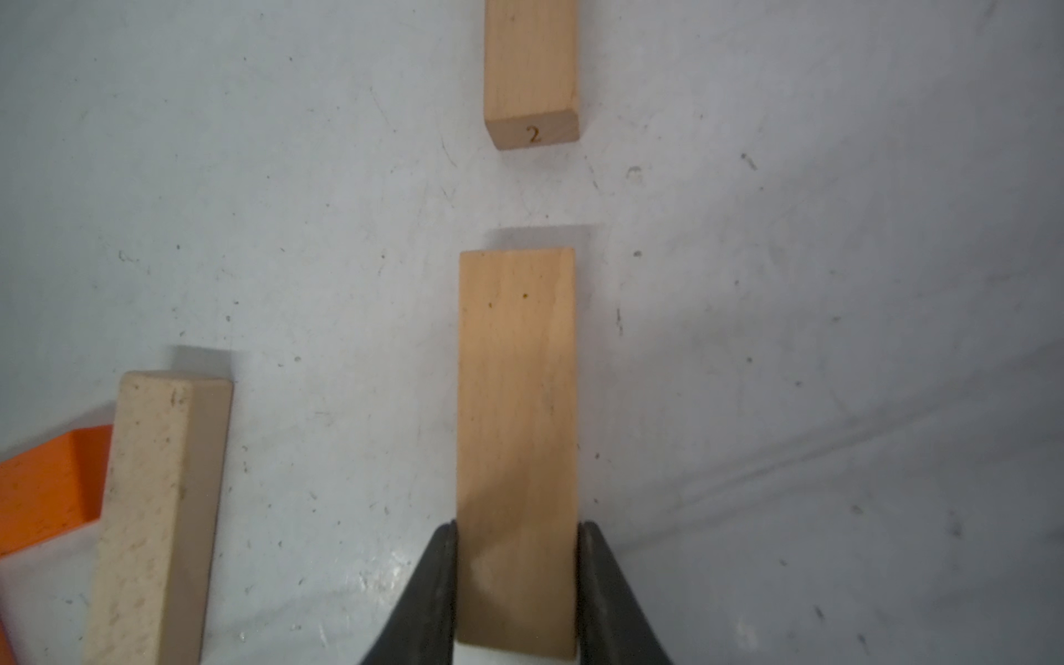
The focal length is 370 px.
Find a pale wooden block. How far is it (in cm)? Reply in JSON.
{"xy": [530, 29], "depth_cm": 9.6}
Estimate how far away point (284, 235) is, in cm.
12.4
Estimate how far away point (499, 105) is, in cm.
9.6
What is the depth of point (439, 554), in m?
0.082
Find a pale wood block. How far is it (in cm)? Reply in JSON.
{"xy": [515, 287], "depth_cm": 9.2}
